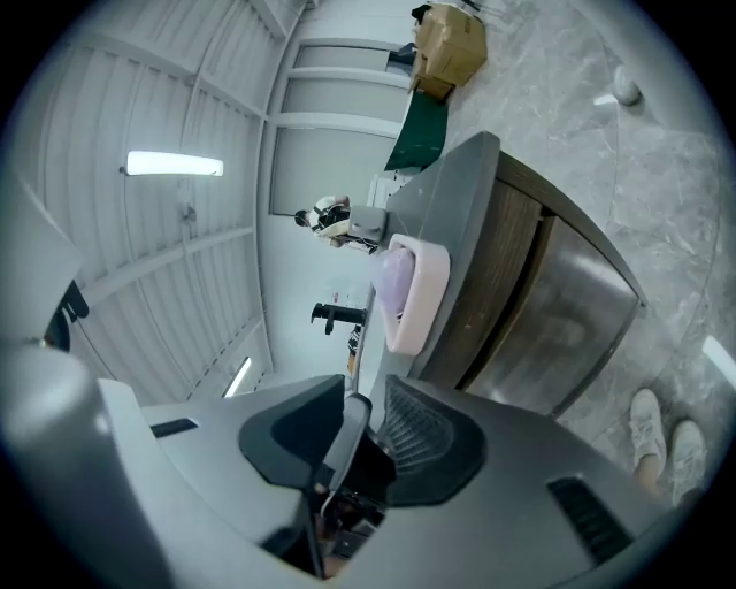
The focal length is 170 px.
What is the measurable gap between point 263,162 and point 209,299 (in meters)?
2.48

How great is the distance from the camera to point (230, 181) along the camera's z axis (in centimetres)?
202.2

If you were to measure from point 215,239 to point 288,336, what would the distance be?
8.783ft

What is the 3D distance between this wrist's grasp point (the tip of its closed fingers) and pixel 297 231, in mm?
3269

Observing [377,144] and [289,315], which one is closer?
[377,144]

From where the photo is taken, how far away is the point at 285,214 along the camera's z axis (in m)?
2.78

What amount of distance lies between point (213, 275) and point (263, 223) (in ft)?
4.21

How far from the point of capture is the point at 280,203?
2.69 metres

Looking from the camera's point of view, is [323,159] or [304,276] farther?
[304,276]

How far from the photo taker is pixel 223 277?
2499 millimetres

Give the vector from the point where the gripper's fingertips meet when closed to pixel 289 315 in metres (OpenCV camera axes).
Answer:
(-1.662, 0.432, 3.551)

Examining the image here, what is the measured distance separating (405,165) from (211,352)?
423.4cm

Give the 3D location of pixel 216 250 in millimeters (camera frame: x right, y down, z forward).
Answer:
(-2315, -690, 2188)

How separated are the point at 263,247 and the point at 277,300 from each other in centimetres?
114.6

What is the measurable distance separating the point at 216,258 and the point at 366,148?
9.847ft

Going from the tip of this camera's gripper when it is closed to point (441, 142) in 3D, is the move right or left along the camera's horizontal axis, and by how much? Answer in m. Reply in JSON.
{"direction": "right", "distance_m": 0.995}

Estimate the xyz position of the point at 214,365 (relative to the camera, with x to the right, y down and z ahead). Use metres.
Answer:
(-2.580, 1.229, 2.300)

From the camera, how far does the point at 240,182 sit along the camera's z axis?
2.27 meters

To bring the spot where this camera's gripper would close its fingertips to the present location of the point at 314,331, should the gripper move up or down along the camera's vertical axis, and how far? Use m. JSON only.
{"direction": "down", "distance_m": 0.821}

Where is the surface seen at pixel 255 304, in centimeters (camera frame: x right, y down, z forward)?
(-236.5, 22.3, 341.8)

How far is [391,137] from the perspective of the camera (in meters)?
2.20

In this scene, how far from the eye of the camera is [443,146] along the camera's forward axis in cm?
171.5

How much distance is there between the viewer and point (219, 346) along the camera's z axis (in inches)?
99.49

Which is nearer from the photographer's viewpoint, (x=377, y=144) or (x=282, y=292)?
(x=377, y=144)

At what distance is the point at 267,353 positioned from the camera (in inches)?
162.43
